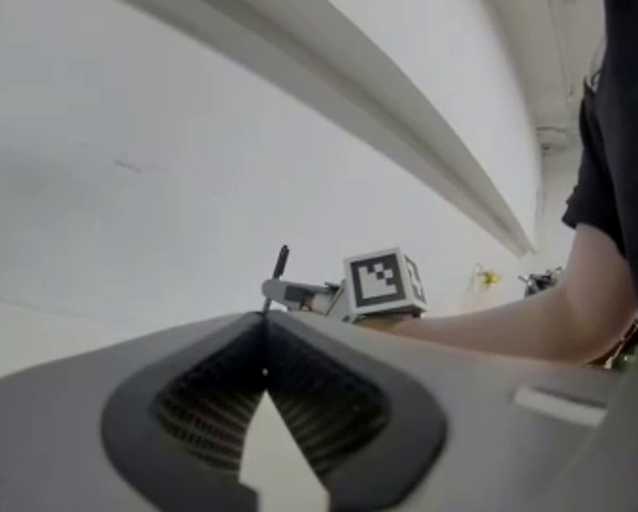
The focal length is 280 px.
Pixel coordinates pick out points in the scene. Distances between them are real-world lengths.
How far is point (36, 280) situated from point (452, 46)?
4.664 ft

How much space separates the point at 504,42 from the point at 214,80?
2541 millimetres

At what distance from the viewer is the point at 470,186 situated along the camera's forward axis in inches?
59.35

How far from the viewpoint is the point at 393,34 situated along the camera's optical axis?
1.990 ft

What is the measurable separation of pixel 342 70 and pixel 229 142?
422 mm

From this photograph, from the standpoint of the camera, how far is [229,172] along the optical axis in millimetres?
543

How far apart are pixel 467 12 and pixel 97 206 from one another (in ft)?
5.755

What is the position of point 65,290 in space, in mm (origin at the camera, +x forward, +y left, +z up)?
(368, 410, -84)

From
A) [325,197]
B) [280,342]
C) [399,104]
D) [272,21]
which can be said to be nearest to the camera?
[280,342]

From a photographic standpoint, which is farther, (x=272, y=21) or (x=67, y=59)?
(x=272, y=21)

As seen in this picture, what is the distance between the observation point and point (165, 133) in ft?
1.409

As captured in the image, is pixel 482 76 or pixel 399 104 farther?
pixel 482 76

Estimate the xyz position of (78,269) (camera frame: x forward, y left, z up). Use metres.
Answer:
(0.377, 0.391, -0.045)

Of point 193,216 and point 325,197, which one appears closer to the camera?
point 193,216

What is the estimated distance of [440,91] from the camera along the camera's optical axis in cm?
82.7

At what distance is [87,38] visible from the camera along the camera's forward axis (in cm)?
28.1

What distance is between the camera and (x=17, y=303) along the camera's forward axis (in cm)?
31.5

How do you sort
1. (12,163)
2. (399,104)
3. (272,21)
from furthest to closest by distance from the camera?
(399,104) > (272,21) > (12,163)

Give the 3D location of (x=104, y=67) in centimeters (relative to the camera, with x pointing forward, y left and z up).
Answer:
(31.9, 35.7, 30.7)

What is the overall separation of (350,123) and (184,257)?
1.959 ft

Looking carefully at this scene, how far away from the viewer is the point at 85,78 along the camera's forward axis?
0.995 ft

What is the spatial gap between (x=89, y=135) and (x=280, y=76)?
1.480 feet

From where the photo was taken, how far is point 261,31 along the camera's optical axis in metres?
0.517
